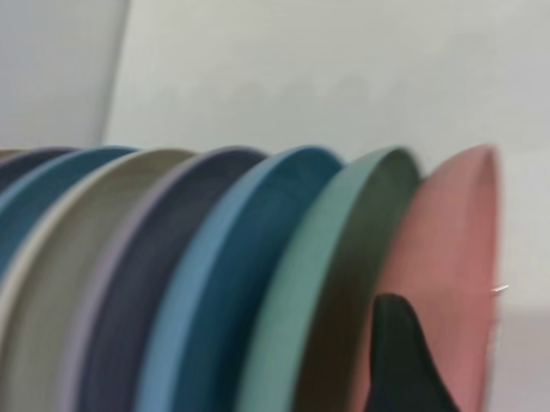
sensor-to-spot at (31, 136) distance: 443 mm.
distance from camera to the spot at (535, 301): 309 mm.
the spot at (509, 81) depth value: 332 mm.
the spot at (180, 322) / the spot at (31, 136) distance: 345 mm.
straight-line distance the spot at (320, 106) to the spot at (509, 81): 123 mm.
the spot at (336, 204)–the spot at (5, 52) distance: 357 mm.
the spot at (336, 204) distance from viewpoint: 178 mm.
the spot at (180, 322) depth: 163 mm.
